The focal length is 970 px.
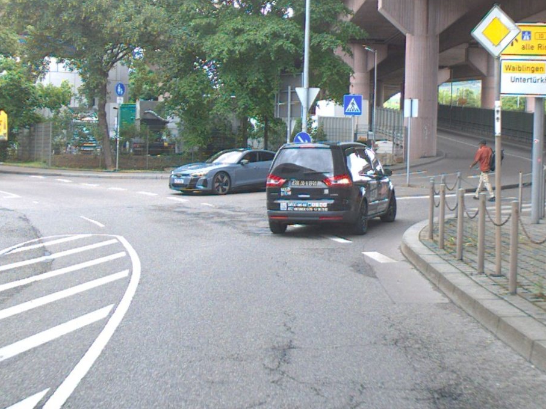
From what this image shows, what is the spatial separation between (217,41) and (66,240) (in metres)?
27.2

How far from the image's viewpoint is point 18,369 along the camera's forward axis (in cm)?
742

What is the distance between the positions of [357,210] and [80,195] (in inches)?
641

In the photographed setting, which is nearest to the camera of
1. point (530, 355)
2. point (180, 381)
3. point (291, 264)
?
point (180, 381)

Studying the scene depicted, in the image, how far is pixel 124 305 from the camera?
34.2ft

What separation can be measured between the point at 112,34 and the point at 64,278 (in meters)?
32.6

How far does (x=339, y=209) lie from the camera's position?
1779cm

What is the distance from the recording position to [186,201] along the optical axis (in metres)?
29.1

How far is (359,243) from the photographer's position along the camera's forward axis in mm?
16986

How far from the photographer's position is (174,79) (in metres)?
48.2

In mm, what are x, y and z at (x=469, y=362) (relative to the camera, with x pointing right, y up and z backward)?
(1497, -1151, -7386)

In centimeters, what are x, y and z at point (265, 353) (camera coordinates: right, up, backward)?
(-6, -113, -785)

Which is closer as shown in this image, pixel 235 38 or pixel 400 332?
pixel 400 332

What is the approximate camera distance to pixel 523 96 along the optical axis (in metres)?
18.1

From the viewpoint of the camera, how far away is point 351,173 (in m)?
18.0

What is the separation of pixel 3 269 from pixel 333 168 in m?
6.63

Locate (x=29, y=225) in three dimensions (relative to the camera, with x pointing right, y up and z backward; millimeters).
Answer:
(-5303, -419, -21593)

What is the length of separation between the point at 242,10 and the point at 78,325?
3901 centimetres

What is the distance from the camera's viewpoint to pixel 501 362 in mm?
7417

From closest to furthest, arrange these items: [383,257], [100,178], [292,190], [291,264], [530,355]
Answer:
[530,355], [291,264], [383,257], [292,190], [100,178]

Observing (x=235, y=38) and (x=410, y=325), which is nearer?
(x=410, y=325)

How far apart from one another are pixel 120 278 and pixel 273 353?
5226 mm

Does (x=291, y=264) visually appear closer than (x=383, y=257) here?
Yes
